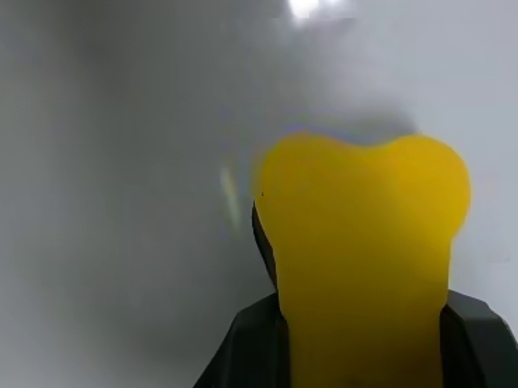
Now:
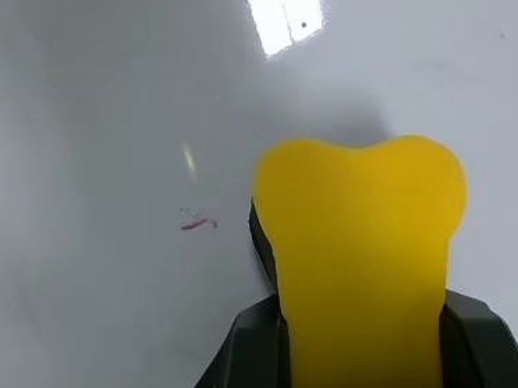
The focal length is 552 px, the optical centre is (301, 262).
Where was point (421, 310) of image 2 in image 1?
moved
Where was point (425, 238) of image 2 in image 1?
moved
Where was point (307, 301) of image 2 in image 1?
moved
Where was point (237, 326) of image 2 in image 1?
on the gripper
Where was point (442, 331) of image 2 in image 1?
on the gripper
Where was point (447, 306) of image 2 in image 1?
on the gripper
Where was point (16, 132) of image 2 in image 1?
out of view
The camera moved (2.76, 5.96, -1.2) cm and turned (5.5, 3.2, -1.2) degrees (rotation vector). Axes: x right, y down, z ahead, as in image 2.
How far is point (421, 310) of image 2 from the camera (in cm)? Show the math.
Same point in image 1: it moved, so can't triangulate
Estimated depth ≈ 8.2 cm
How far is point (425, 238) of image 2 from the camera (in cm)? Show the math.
Same point in image 1: it moved, so can't triangulate
Estimated depth ≈ 8.4 cm
